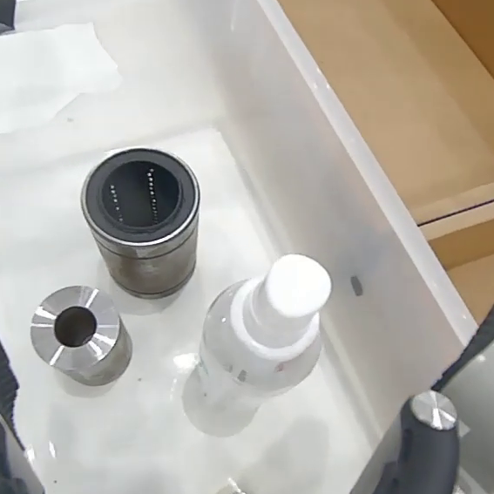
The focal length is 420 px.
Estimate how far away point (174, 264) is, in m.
0.200
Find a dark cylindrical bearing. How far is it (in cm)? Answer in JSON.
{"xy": [141, 199], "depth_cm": 20.1}
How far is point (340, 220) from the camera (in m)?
0.187
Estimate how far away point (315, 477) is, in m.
0.210
